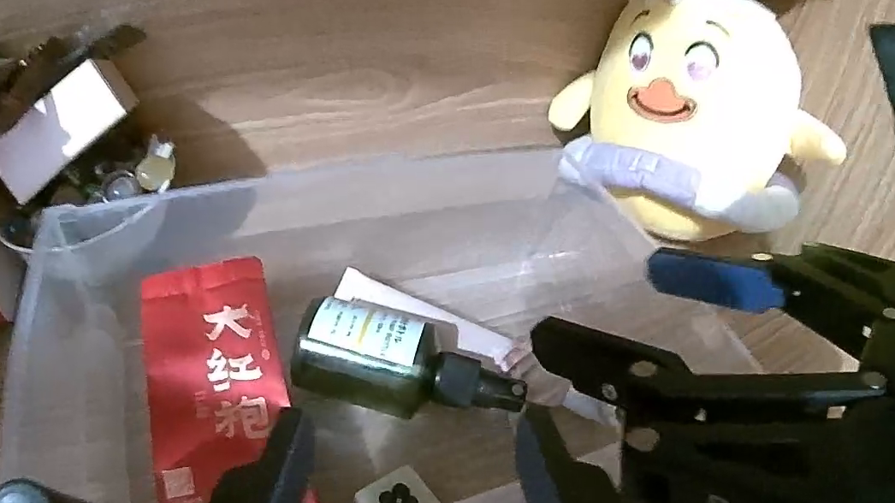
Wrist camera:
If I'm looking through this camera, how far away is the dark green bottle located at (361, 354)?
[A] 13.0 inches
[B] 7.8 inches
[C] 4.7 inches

B

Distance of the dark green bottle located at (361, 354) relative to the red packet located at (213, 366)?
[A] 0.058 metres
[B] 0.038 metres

A

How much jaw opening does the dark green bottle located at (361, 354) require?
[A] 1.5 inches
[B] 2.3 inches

A

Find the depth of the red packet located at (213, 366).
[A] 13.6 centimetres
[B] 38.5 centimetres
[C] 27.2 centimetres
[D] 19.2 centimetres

D

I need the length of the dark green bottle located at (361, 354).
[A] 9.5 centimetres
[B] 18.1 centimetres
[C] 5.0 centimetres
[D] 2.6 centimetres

A

